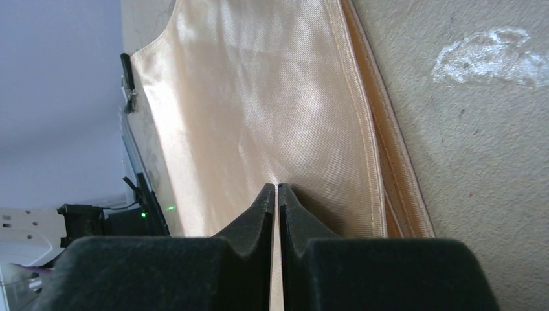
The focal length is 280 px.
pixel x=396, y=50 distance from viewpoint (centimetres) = 9.1
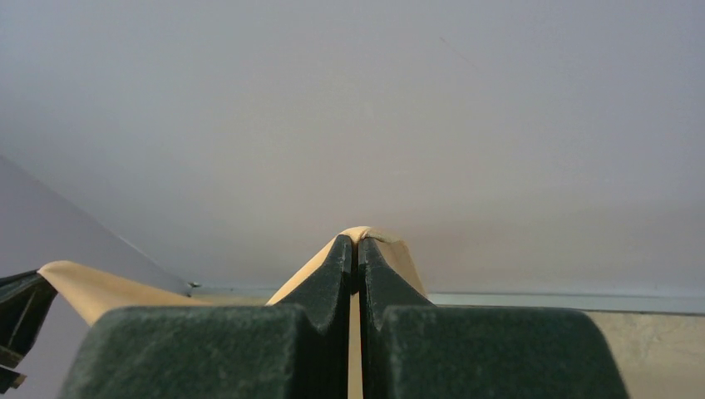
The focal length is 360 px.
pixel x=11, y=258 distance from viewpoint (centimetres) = 61.5
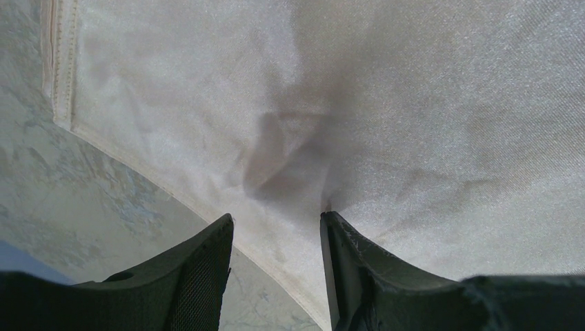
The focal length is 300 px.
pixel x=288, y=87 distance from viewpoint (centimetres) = 11.9
